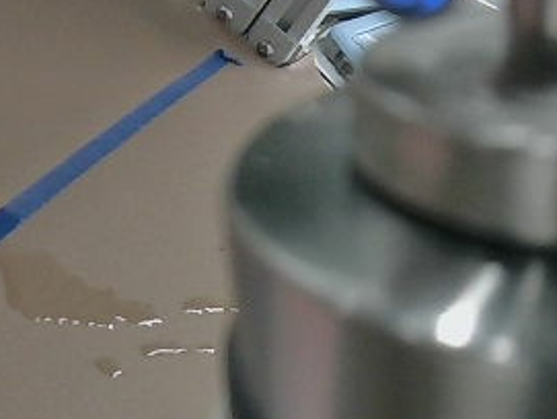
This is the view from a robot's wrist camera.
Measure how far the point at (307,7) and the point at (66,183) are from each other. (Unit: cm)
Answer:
22.6 cm.
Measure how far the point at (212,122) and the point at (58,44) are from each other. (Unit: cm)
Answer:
8.9 cm.
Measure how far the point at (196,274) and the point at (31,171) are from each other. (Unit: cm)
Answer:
8.3 cm.
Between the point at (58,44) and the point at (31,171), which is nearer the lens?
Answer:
The point at (31,171).
